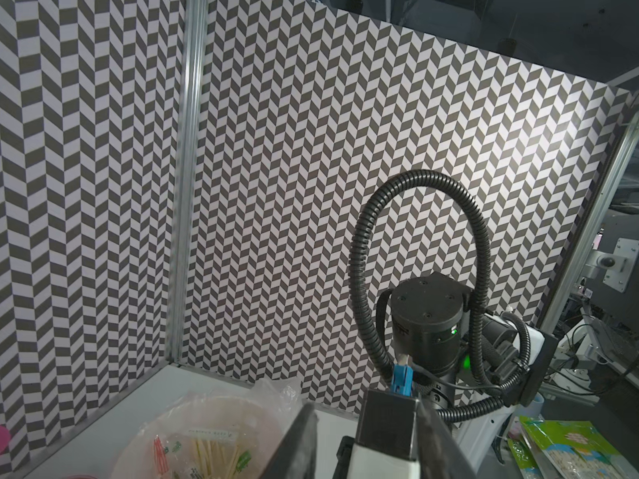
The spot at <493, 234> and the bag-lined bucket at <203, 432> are 67.3 cm apart.
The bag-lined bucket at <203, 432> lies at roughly 40.1 cm from the camera.
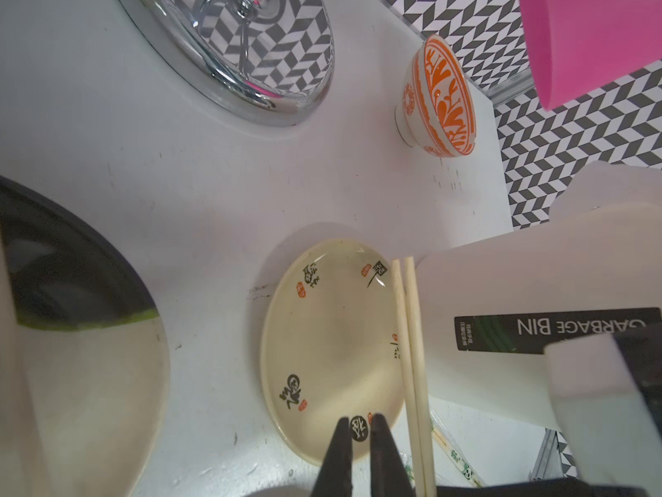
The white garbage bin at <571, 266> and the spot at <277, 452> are 22.7 cm apart.
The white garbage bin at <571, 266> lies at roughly 18.1 cm from the camera.
